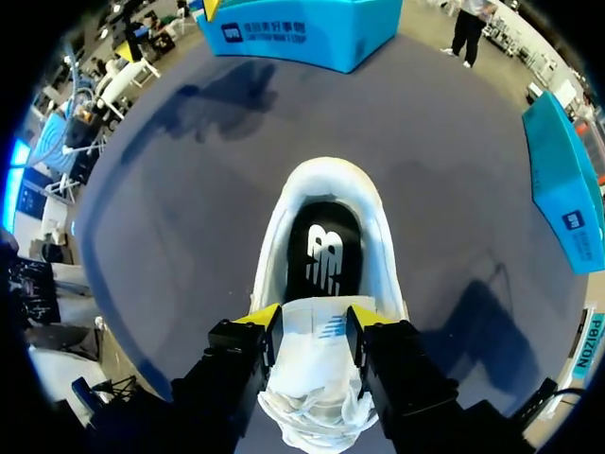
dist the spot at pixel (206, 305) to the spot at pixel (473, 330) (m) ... 0.335
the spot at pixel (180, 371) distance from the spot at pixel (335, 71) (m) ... 0.526
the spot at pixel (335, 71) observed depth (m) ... 0.254
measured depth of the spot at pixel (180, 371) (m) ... 0.181
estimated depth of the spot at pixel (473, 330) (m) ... 0.173
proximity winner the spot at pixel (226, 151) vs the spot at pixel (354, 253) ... spot at pixel (354, 253)
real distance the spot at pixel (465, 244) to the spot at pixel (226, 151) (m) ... 0.330
